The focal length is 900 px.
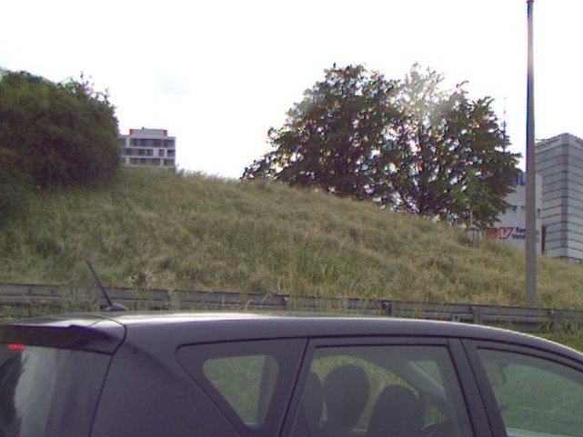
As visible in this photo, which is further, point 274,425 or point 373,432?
point 274,425

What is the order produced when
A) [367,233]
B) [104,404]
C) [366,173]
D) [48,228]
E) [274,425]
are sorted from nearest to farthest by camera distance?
1. [104,404]
2. [274,425]
3. [48,228]
4. [367,233]
5. [366,173]

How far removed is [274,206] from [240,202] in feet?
5.61

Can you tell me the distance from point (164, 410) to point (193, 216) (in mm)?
29702

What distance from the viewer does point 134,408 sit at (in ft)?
7.93

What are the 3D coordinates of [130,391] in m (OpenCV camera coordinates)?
(-0.45, 0.46, 2.42)

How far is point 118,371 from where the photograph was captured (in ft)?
8.00

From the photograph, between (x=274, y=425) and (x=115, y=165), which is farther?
(x=115, y=165)

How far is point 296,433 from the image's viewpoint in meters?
3.71

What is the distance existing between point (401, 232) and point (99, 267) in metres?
17.3

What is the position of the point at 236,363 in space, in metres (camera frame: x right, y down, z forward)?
(-0.17, 0.43, 2.72)

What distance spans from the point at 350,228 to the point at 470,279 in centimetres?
560

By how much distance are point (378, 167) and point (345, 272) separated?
22756 mm

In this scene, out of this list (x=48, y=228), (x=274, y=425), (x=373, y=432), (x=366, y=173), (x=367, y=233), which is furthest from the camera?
(x=366, y=173)

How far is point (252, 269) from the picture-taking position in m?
27.3

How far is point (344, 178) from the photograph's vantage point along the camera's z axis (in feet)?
175

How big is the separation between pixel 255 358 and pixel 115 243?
25447 mm

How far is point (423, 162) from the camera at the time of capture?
54338mm

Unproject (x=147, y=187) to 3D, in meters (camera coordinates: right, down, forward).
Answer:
(-5.86, -1.20, 36.28)

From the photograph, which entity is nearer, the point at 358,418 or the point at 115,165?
the point at 358,418

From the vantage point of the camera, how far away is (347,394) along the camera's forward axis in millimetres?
3128

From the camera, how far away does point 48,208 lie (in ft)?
95.8

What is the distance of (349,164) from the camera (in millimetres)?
54008
